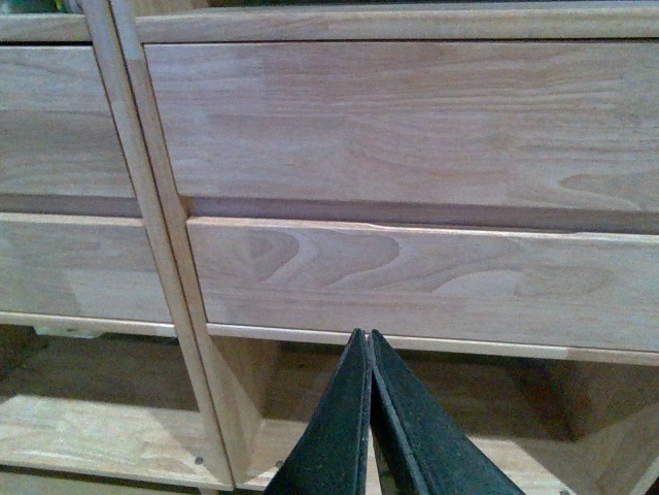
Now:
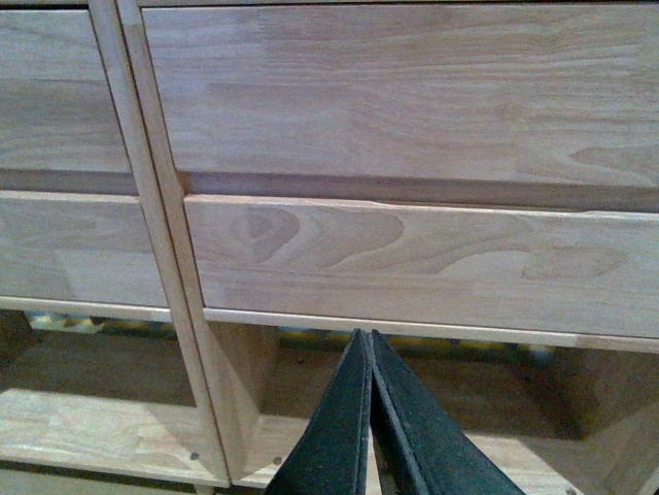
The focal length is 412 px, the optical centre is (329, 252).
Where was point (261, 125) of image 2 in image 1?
[260, 153]
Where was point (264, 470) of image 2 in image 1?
[266, 474]
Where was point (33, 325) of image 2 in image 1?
[39, 331]
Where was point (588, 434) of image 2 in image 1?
[581, 437]
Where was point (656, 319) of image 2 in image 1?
[644, 333]
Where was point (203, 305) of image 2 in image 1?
[206, 321]
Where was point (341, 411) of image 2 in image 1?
on the gripper
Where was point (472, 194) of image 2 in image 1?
[465, 216]
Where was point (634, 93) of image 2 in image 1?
[619, 124]
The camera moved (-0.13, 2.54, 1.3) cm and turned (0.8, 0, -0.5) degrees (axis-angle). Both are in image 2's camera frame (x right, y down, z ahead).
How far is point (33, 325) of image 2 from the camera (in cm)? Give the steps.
In image 1: (39, 331)
Lens distortion: small
With the camera's turn undone = (39, 331) rotated by (-0.8, 0, 0.5) degrees = (38, 334)
Parallax in y = 334 - 325 = 9 px, too small to triangulate
Depth by eye ≈ 99.2 cm
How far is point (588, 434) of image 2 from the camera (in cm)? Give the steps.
In image 1: (581, 437)
Lens distortion: small
With the camera's turn undone = (581, 437) rotated by (-0.8, 0, 0.5) degrees = (581, 446)
Parallax in y = 446 - 434 = 12 px
Pixels from centre = 446 - 252 = 194 px
Depth = (focal length · move down - pixels from centre · move ahead) / parallax = (412 · 2.54 - 194 · 1.3) / 12 = (1046.48 - 252.2) / 12 = 794.28 / 12 = 66.2 cm
